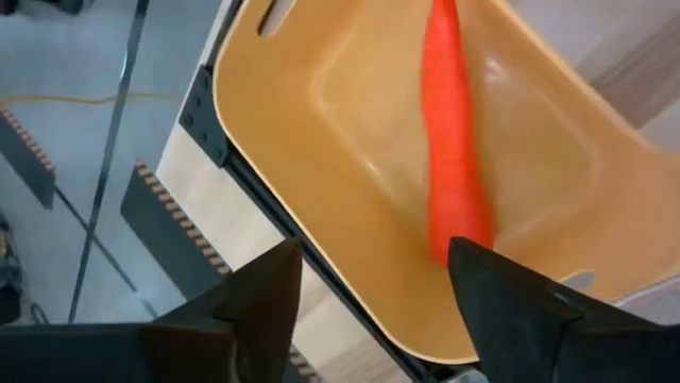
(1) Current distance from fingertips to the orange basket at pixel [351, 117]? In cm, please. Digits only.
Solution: 15.5
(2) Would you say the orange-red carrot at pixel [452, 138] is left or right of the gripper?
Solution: right
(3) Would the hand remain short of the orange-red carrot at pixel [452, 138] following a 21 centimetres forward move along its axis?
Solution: Nope.
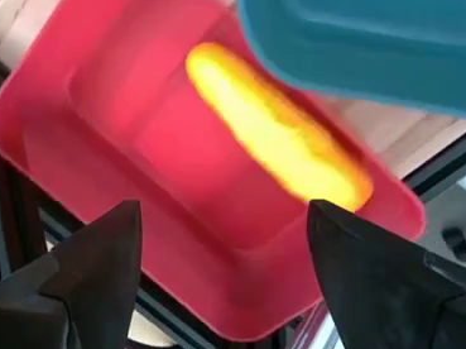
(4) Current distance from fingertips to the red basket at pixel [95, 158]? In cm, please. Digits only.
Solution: 16.9
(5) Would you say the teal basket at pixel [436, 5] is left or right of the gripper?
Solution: right
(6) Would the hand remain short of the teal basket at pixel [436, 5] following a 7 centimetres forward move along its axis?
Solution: Yep.
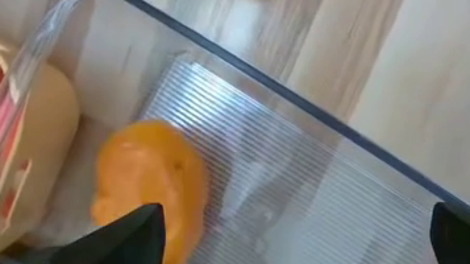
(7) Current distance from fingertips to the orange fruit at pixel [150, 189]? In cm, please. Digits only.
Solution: 12.9
